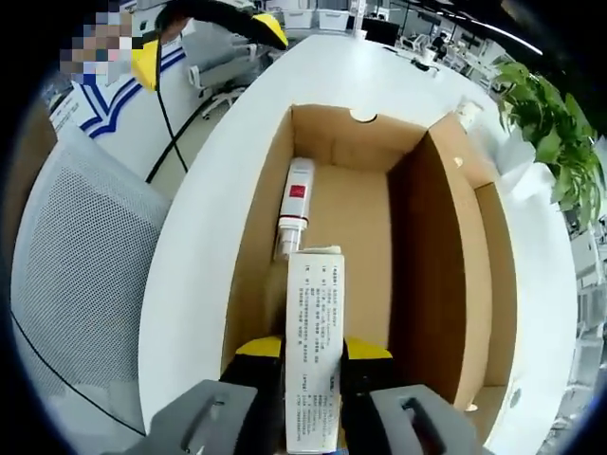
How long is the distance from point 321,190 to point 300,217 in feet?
0.200

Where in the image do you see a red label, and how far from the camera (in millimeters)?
(298, 191), 197 millimeters

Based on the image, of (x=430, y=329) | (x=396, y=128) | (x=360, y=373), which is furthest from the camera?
(x=396, y=128)

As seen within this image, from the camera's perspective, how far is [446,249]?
0.458ft

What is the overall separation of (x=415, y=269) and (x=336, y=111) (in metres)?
0.178

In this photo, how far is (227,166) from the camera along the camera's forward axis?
246mm

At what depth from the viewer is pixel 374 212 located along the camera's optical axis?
22.4cm

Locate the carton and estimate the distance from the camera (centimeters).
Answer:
(314, 341), 8.1 centimeters

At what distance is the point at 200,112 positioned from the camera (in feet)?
4.828

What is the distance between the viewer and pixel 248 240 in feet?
0.413

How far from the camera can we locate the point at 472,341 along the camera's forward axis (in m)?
0.098

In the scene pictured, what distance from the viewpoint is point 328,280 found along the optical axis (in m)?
0.093

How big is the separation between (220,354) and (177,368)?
0.207 feet

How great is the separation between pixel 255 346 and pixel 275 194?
0.428 feet

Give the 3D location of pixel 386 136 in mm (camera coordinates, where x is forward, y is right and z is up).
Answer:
(189, 81, 121)

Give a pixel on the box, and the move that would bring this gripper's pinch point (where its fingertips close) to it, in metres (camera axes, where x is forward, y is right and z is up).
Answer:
(436,284), offset (0.016, 0.092, 0.021)

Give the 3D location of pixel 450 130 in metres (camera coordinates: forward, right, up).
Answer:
(0.164, 0.158, 0.132)

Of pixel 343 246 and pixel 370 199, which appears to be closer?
pixel 343 246

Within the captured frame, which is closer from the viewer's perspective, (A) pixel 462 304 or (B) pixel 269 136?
(A) pixel 462 304

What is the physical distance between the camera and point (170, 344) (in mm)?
161
